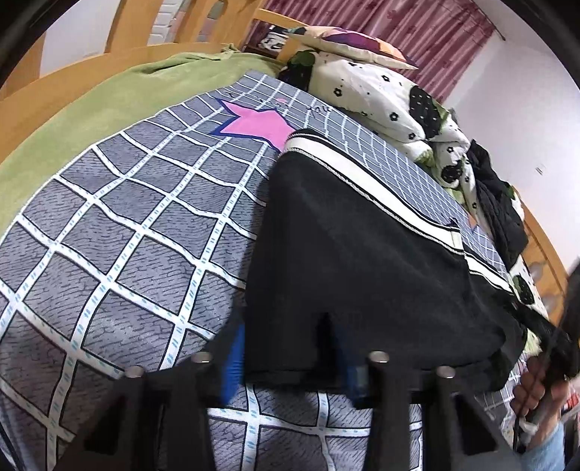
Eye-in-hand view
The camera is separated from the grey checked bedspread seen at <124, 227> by 0.108 m.
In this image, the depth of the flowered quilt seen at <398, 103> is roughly 0.533 m.
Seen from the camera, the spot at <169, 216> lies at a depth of 0.132 m.
